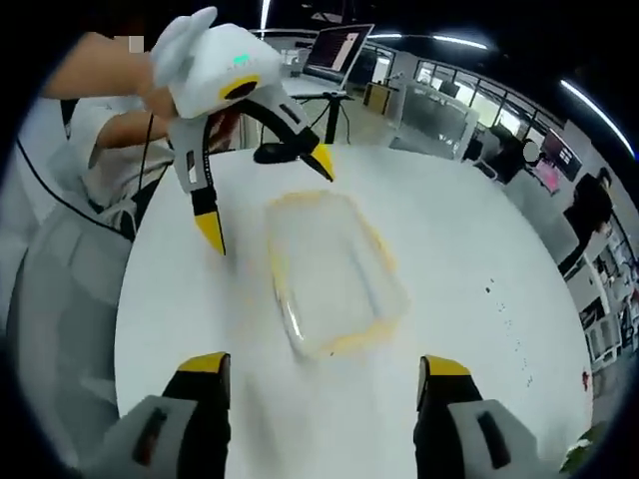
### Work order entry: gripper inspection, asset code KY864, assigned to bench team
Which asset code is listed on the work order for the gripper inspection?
KY864

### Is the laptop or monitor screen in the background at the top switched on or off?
Switched on

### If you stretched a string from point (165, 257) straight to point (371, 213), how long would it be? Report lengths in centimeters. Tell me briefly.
Best guess: 34.7 centimeters.

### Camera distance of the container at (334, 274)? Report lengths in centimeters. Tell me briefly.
The camera is 27.1 centimeters from the container at (334, 274).

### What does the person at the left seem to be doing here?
They seem to be using a hand-held gripper with yellow tips to handle something over the white table.

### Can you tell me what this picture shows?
A wide-angle view of an office where a hand-held white and black gripper with yellow tips is held over a white table with a clear, yellow-edged container on it.

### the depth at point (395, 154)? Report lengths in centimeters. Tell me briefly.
I'd say 55.6 centimeters.

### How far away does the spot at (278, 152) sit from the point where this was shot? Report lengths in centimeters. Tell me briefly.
It's roughly 42.3 centimeters from the lens.

